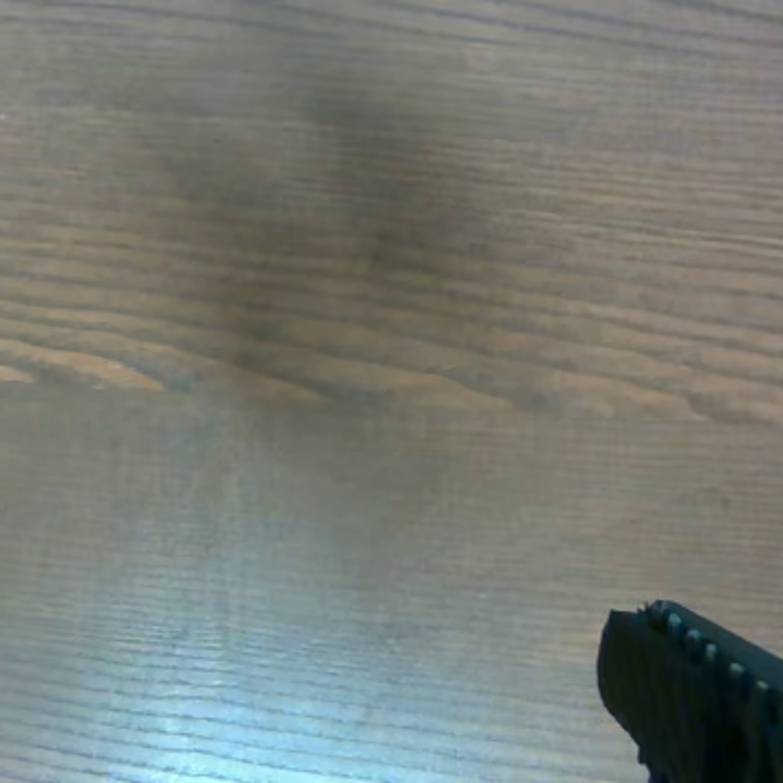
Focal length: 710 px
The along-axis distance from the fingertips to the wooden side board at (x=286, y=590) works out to 168 millimetres.
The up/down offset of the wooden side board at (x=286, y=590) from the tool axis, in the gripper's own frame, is 141 millimetres down.
